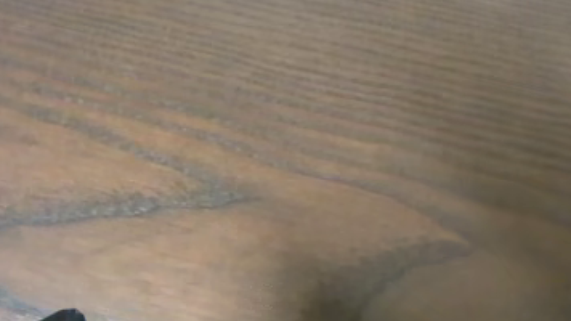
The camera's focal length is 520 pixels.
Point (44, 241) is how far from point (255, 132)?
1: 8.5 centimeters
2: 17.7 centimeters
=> 1
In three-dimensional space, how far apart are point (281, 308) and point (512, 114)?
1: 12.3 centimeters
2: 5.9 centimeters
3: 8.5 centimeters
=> 1
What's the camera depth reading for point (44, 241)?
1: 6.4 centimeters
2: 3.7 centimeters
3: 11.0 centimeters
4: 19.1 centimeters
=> 4
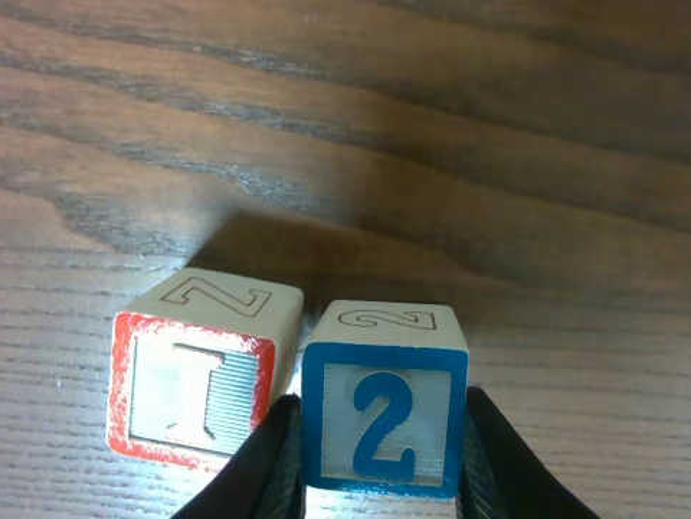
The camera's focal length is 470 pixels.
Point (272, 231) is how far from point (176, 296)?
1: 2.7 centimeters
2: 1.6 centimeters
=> 1
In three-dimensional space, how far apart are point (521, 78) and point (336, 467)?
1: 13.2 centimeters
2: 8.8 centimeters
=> 2
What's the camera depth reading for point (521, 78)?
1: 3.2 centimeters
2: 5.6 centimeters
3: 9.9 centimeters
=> 3
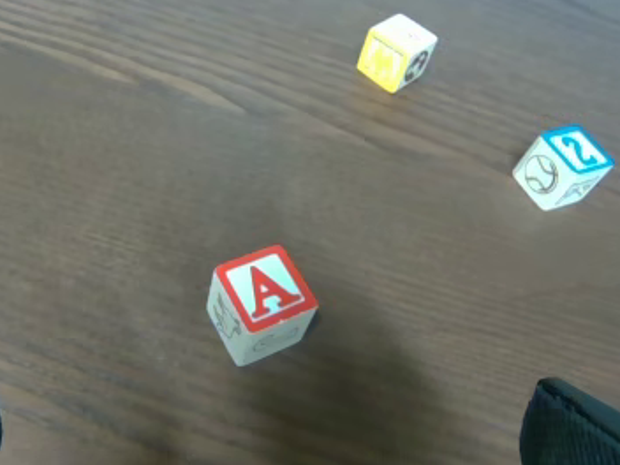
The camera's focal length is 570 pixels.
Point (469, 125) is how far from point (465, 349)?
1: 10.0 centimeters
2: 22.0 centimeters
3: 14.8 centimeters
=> 3
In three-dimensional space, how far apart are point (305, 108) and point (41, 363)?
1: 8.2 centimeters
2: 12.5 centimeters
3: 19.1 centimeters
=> 3
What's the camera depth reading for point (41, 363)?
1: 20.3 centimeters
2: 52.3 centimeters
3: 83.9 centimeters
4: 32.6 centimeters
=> 1
